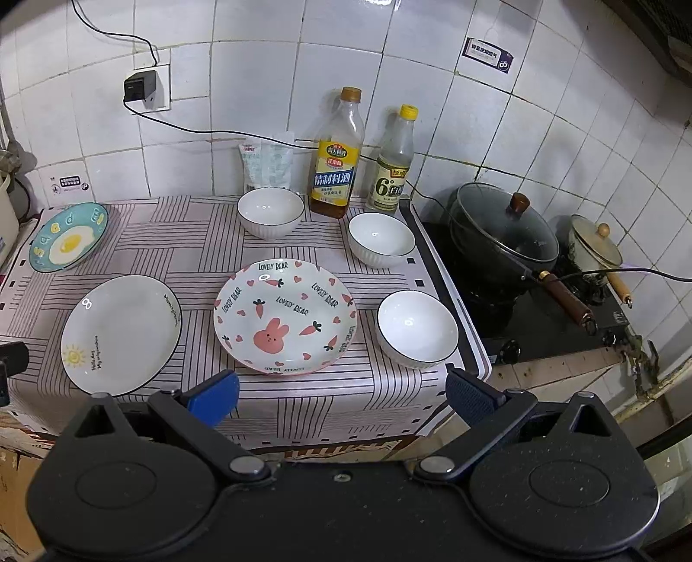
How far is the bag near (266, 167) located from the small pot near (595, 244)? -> Looks like 33.8 inches.
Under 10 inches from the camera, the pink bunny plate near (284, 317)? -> No
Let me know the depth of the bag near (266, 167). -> That's 22.4 inches.
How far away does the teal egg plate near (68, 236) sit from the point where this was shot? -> It's 19.0 inches away.
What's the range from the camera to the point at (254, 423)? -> 17.6 inches.
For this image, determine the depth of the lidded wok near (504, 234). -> It's about 21.5 inches away.
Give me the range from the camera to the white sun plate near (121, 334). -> The camera is 15.4 inches from the white sun plate near (121, 334).
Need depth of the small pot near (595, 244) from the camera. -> Its depth is about 26.5 inches.
